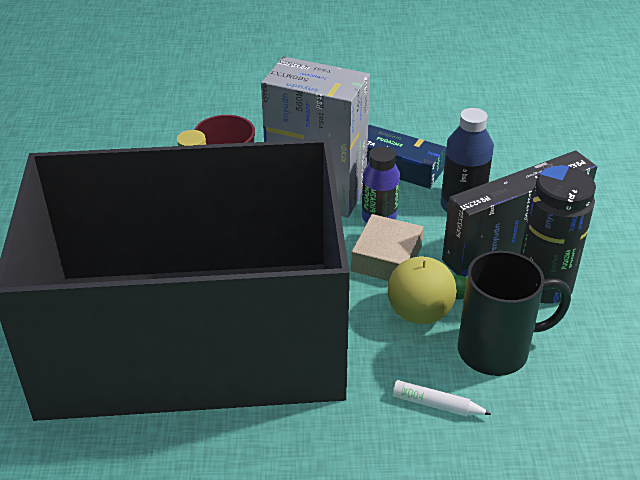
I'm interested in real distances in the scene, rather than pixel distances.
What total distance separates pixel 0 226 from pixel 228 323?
0.42 m

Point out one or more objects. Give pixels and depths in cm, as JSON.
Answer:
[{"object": "mug", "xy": [501, 322], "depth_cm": 86.4}]

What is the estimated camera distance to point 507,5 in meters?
1.52

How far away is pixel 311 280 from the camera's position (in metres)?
0.78

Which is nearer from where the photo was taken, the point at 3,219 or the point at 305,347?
the point at 305,347

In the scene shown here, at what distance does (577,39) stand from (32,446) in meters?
1.02

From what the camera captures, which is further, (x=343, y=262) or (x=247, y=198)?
(x=247, y=198)

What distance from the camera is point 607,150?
120.5cm

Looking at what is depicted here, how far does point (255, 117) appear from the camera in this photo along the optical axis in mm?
1266

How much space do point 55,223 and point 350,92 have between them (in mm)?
347

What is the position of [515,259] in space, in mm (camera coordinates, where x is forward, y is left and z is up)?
(899, -192, -19)

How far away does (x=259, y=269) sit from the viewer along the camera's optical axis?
102.8 centimetres

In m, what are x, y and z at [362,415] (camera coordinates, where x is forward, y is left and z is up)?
(0.876, -0.041, -0.168)

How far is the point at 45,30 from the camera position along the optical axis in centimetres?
145.6

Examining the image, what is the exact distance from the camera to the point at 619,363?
3.036ft

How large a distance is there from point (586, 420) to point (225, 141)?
1.763 ft

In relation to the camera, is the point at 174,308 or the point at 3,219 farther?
the point at 3,219

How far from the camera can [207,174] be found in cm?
93.9
